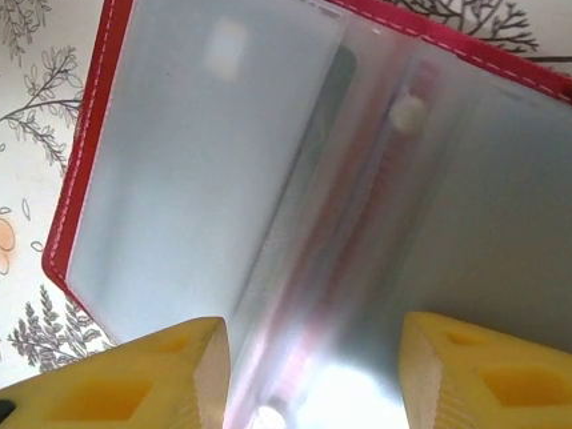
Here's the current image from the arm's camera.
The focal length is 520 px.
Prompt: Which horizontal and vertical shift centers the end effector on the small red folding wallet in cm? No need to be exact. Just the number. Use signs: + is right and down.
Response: (0, -3)

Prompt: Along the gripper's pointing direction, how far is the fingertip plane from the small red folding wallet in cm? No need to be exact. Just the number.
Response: 2

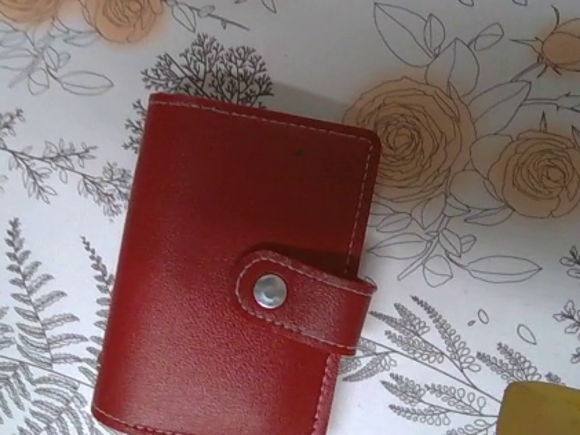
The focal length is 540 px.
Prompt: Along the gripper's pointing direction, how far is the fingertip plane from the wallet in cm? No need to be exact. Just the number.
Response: 6

